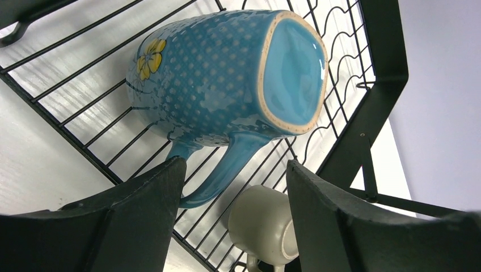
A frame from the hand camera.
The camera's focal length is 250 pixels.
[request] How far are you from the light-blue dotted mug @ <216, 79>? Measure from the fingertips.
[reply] 6.0 centimetres
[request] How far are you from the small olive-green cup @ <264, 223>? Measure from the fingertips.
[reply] 8.2 centimetres
